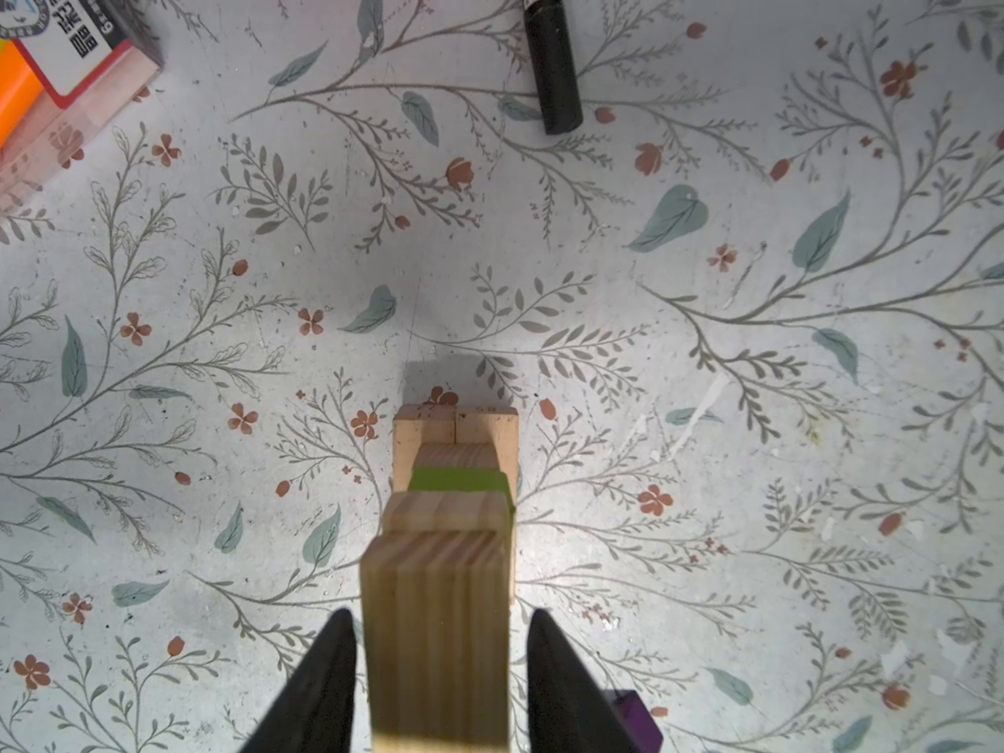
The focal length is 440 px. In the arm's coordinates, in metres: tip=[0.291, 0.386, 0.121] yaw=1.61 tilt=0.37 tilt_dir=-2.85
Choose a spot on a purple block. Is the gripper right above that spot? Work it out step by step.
Purple block: at (631, 704)
Spot straight below the gripper: (436, 634)
Gap right in the picture ≈ 0.082 m
Gap up in the picture ≈ -0.105 m
Picture right, in the arm's axes = (cos(yaw), sin(yaw)) = (cos(1.61), sin(1.61)) = (-0.039, 0.999)
Picture up, in the arm's axes = (-sin(yaw), cos(yaw)) = (-0.999, -0.039)
Move = gap right × picture right + gap up × picture up = 0.082 × (-0.039, 0.999) + (-0.105) × (-0.999, -0.039) = (0.102, 0.086) m
New position = tip + move = (0.291, 0.386) + (0.102, 0.086) = (0.393, 0.472) m
Distance to move = √(0.102² + 0.086²) = 0.133 m
Lined up (within 0.02 m)? 0.133 ≥ 0.02, so no
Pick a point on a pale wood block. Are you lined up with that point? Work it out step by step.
Pale wood block: at (431, 578)
Spot straight below the gripper: (436, 634)
Gap right in the picture ≈ 0.001 m
Gap up in the picture ≈ 0.017 m
Picture right, in the arm's axes = (cos(yaw), sin(yaw)) = (cos(1.61), sin(1.61)) = (-0.039, 0.999)
Picture up, in the arm's axes = (-sin(yaw), cos(yaw)) = (-0.999, -0.039)
Move = gap right × picture right + gap up × picture up = 0.001 × (-0.039, 0.999) + 0.017 × (-0.999, -0.039) = (-0.017, 0.000) m
New position = tip + move = (0.291, 0.386) + (-0.017, 0.000) = (0.274, 0.386) m
Distance to move = √((-0.017)² + 0.000²) = 0.017 m
Lined up (within 0.02 m)? 0.017 < 0.02, so yes
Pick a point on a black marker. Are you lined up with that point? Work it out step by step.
Black marker: at (553, 58)
Spot straight below the gripper: (436, 634)
Gap right in the picture ≈ 0.036 m
Gap up in the picture ≈ 0.157 m
Picture right, in the arm's axes = (cos(yaw), sin(yaw)) = (cos(1.61), sin(1.61)) = (-0.039, 0.999)
Picture up, in the arm's axes = (-sin(yaw), cos(yaw)) = (-0.999, -0.039)
Move = gap right × picture right + gap up × picture up = 0.036 × (-0.039, 0.999) + 0.157 × (-0.999, -0.039) = (-0.158, 0.030) m
New position = tip + move = (0.291, 0.386) + (-0.158, 0.030) = (0.133, 0.416) m
Distance to move = √((-0.158)² + 0.030²) = 0.161 m
Lined up (within 0.02 m)? 0.161 ≥ 0.02, so no
